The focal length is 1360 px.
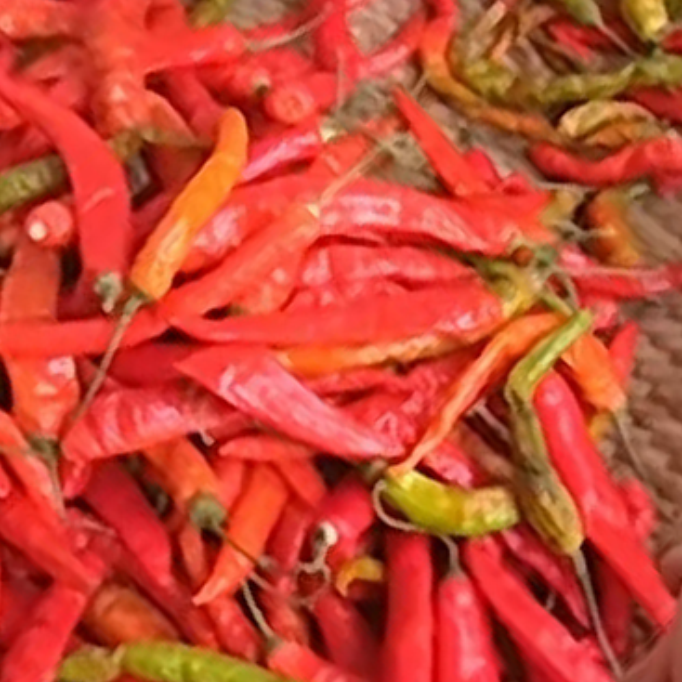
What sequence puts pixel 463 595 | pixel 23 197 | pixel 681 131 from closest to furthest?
1. pixel 463 595
2. pixel 23 197
3. pixel 681 131

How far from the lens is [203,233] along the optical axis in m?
0.412

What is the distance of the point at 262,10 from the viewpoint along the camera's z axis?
0.602 metres

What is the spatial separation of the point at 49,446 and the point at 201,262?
0.232 ft

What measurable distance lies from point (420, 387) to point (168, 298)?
0.081 meters

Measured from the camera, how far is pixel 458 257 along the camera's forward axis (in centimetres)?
45.2

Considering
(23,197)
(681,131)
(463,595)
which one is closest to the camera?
(463,595)

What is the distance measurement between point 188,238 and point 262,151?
50 mm

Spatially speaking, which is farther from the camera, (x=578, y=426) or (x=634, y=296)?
(x=634, y=296)

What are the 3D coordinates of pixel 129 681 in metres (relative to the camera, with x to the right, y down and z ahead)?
(-0.060, 0.096, 0.389)

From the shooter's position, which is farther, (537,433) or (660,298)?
(660,298)

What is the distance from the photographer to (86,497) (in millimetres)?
426

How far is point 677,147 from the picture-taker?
0.517m

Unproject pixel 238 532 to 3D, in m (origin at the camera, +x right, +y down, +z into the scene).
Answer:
(-0.030, 0.057, 0.407)

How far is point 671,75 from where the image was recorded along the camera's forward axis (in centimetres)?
54.5

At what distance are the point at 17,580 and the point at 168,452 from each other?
0.068 m

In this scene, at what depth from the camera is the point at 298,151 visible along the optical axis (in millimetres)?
439

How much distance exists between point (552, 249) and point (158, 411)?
14.4 cm

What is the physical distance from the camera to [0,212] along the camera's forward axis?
1.483ft

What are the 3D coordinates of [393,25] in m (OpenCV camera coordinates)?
(0.023, -0.137, 0.592)

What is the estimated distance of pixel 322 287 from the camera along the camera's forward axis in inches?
16.75

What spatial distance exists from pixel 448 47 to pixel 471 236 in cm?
15.5

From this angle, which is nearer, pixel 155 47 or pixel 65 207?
pixel 65 207
